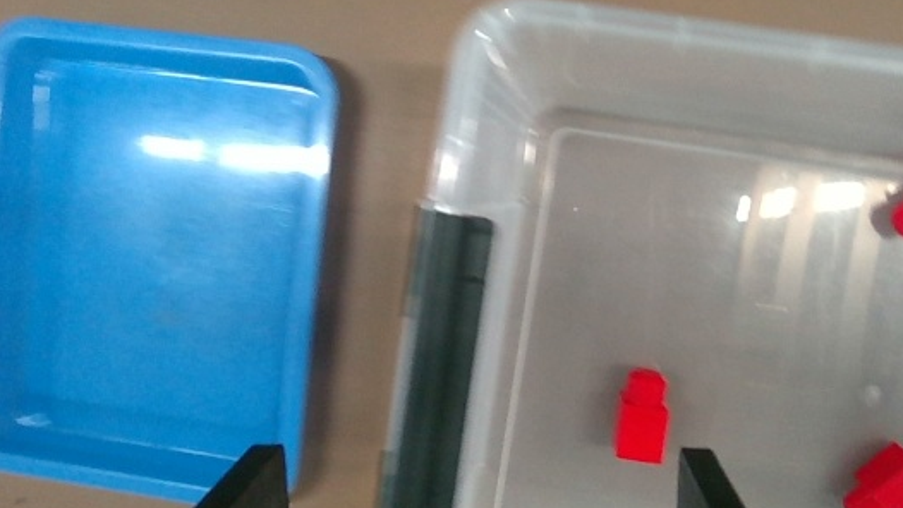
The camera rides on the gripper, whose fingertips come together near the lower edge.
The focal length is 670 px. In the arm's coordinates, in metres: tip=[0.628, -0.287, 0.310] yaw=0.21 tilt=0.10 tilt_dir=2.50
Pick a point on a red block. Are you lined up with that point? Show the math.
Red block: at (893, 481)
Spot straight below the gripper: (540, 318)
Offset right in the image: about 0.230 m
Offset up in the image: about -0.106 m
Image right, in the arm's axes = (cos(yaw), sin(yaw)) = (cos(0.21), sin(0.21)) = (0.978, 0.208)
Image up, in the arm's axes = (-sin(yaw), cos(yaw)) = (-0.208, 0.978)
Move = offset right * image right + offset up * image up = 0.230 * (0.978, 0.208) + (-0.106) * (-0.208, 0.978) = (0.247, -0.056) m
Goal = tip + move = (0.628, -0.287) + (0.247, -0.056) = (0.875, -0.343) m
Length of the move = sqrt(0.247^2 + (-0.056)^2) = 0.253 m
Lined up (within 0.02 m)? 0.253 >= 0.02, so no
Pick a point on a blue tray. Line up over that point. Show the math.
Blue tray: at (150, 193)
Spot straight below the gripper: (540, 318)
Offset right in the image: about -0.290 m
Offset up in the image: about 0.097 m
Image right, in the arm's axes = (cos(yaw), sin(yaw)) = (cos(0.21), sin(0.21)) = (0.978, 0.208)
Image up, in the arm's axes = (-sin(yaw), cos(yaw)) = (-0.208, 0.978)
Move = offset right * image right + offset up * image up = -0.290 * (0.978, 0.208) + 0.097 * (-0.208, 0.978) = (-0.304, 0.035) m
Goal = tip + move = (0.628, -0.287) + (-0.304, 0.035) = (0.324, -0.252) m
Length of the move = sqrt((-0.304)^2 + 0.035^2) = 0.306 m
Already lined up (within 0.02 m)? 0.306 >= 0.02, so no
